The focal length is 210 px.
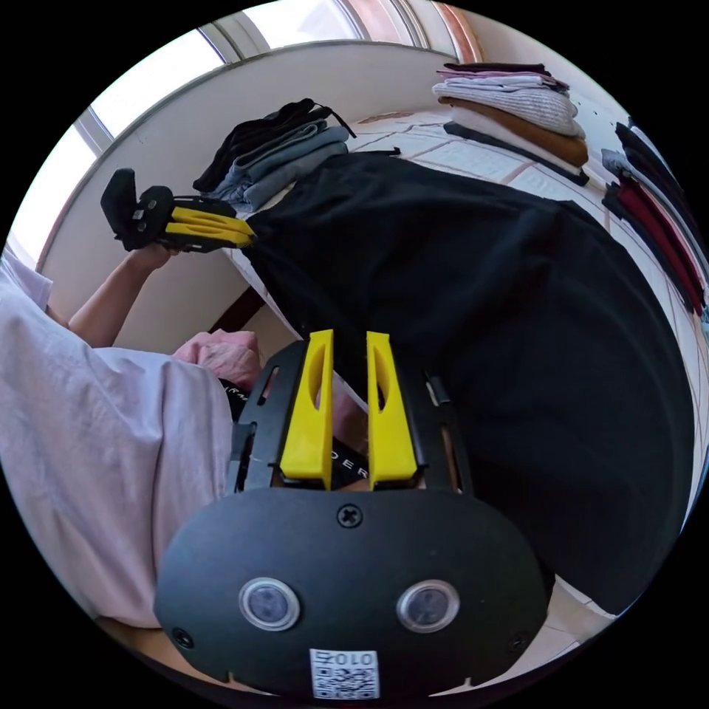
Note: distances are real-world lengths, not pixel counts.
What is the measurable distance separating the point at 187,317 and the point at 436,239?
1164mm

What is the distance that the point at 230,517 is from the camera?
1.63 inches

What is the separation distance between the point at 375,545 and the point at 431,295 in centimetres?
16.3

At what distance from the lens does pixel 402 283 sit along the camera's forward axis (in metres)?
0.165

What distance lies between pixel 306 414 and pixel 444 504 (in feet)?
0.185

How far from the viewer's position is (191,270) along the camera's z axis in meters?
0.742

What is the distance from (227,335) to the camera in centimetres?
43.5

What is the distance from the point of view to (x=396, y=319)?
167 millimetres

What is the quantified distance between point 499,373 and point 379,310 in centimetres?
10.9

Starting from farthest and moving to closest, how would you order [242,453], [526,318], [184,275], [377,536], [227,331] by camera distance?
[227,331] > [184,275] > [526,318] > [242,453] > [377,536]

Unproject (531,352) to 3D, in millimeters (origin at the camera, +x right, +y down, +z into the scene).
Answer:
(130, -7, 119)

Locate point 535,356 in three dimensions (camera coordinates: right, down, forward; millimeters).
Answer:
(133, -5, 118)

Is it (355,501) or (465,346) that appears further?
(465,346)

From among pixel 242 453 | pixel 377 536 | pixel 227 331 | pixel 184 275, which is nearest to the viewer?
pixel 377 536

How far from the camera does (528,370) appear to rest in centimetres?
11.8

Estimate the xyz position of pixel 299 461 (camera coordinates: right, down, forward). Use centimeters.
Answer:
(-1.8, 3.3, 6.3)

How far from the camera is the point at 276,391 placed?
0.275ft

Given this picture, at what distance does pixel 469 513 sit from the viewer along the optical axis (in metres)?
0.043

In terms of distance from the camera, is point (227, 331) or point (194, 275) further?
point (227, 331)

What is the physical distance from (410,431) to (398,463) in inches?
0.54

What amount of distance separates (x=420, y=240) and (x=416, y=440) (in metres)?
0.173

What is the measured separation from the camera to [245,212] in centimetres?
32.6

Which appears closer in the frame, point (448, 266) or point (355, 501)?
point (355, 501)
